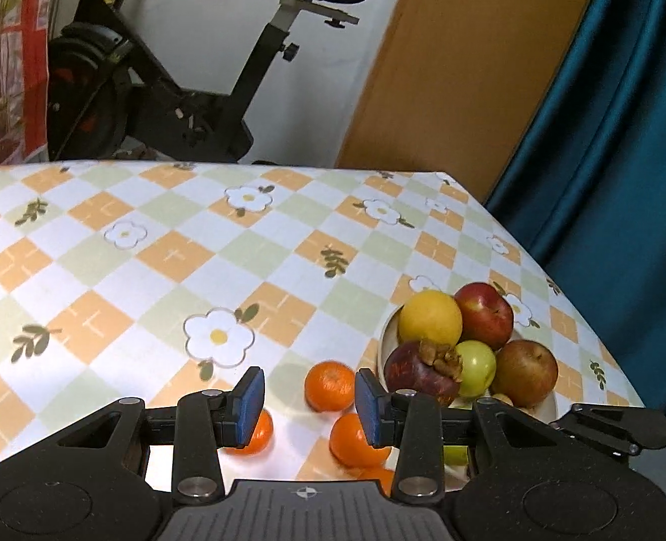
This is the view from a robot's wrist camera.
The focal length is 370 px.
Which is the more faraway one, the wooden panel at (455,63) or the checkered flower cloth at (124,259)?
The wooden panel
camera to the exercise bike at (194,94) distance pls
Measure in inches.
28.8 in
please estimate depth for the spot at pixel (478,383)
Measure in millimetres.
275 mm
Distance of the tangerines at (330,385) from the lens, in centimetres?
24.4 cm
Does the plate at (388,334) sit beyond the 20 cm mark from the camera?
Yep
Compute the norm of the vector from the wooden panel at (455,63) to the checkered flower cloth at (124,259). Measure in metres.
0.582 m
